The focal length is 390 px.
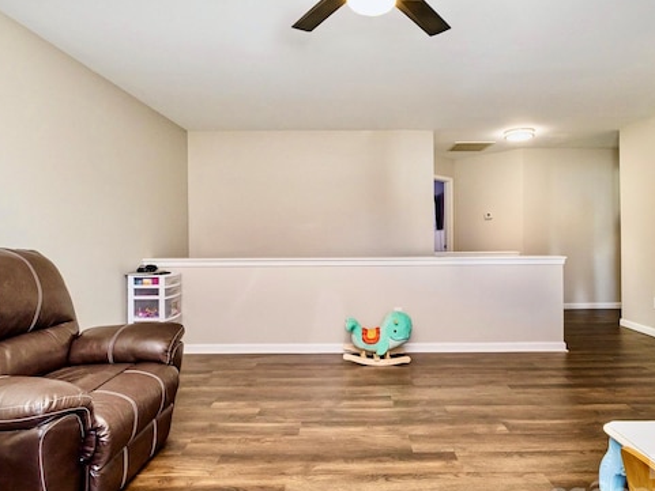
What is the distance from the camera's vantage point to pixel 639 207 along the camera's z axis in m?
4.40

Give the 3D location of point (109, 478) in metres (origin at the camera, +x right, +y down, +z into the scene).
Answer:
(-0.88, 0.95, 1.66)

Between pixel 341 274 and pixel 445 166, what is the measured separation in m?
3.52

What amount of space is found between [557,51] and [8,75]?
11.5 ft

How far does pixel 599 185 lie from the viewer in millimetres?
5779

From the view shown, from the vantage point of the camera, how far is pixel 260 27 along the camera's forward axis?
2.44 metres

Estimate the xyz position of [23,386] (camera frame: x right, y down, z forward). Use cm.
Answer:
(-103, 48, 140)

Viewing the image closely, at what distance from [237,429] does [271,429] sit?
203 millimetres

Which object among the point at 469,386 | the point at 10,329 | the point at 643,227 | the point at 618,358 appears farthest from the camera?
the point at 643,227

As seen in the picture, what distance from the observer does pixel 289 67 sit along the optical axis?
299cm

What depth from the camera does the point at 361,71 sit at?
304 centimetres

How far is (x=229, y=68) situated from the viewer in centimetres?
304

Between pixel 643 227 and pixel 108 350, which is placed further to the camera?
pixel 643 227

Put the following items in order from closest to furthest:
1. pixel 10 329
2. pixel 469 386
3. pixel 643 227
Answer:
1. pixel 10 329
2. pixel 469 386
3. pixel 643 227

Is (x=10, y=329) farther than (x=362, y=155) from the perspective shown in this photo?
No

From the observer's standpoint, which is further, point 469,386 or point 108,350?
point 469,386

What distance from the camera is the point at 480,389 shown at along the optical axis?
2868 mm

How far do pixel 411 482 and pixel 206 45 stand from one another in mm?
2875

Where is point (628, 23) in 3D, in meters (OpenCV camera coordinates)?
(1.86, -1.37, 2.27)

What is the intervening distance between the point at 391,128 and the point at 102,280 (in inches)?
135

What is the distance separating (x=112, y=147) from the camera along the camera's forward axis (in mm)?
3433

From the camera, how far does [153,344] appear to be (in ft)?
7.14

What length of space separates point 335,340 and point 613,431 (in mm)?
3143
